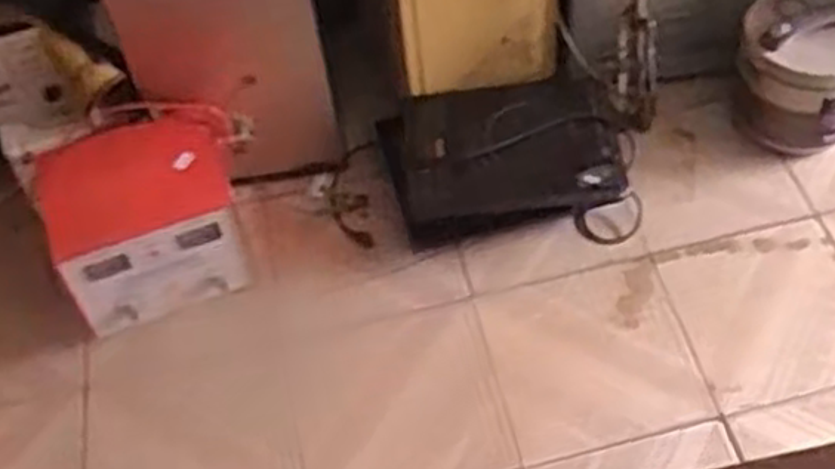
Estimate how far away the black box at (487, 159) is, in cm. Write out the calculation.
Endpoints: (389, 176), (626, 131)
Physical span ≈ 38.8 cm
Span in pixels = √((626 - 389)² + (176 - 131)²) = 241 px
Focal length ≈ 1040 px
Depth = focal length · physical span / span in pixels = 1040 · 38.8 / 241 = 167.4 cm
